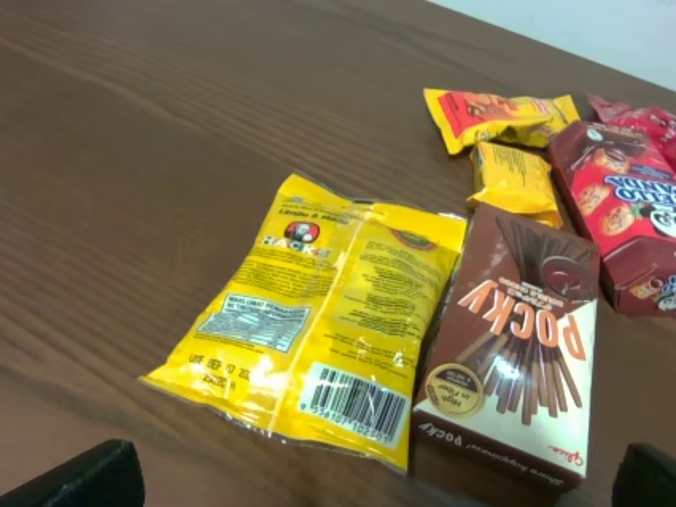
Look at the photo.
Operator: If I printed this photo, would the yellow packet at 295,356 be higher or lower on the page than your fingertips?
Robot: higher
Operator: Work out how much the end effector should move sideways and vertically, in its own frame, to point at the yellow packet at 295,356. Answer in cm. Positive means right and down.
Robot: [-3.2, 4.9]
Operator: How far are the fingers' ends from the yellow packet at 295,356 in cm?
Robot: 12.5
